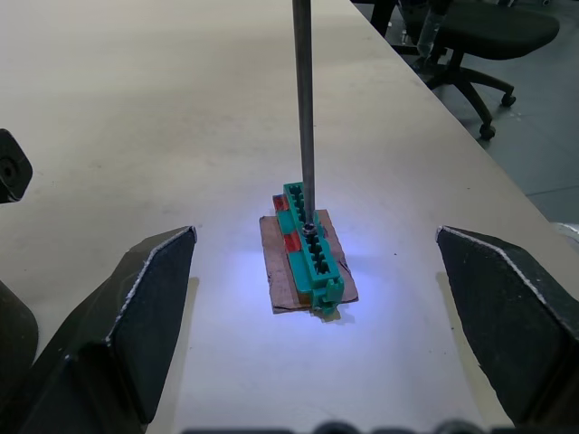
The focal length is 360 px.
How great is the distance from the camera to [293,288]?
0.12 meters

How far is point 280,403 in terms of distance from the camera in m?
0.10

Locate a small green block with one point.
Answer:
[309,257]

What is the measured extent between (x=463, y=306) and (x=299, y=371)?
0.05 m

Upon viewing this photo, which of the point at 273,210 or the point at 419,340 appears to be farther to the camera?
the point at 273,210

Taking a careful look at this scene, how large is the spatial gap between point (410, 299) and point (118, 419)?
0.09 meters

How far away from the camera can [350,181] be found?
15.8cm

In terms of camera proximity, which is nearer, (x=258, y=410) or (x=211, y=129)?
(x=258, y=410)

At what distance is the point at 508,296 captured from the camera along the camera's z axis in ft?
0.23

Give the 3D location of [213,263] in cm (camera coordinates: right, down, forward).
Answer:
(-2.7, 1.7, 12.7)

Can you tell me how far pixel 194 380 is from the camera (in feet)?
0.33

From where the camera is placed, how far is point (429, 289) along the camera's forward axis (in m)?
0.12

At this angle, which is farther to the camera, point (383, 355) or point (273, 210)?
point (273, 210)

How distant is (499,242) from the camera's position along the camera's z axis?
0.265 ft

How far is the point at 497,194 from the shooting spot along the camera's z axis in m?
0.15

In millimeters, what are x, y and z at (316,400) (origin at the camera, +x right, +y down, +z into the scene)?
(7, 51, 96)

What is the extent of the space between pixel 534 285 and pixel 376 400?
0.174 ft

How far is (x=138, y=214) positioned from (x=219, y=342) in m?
0.07
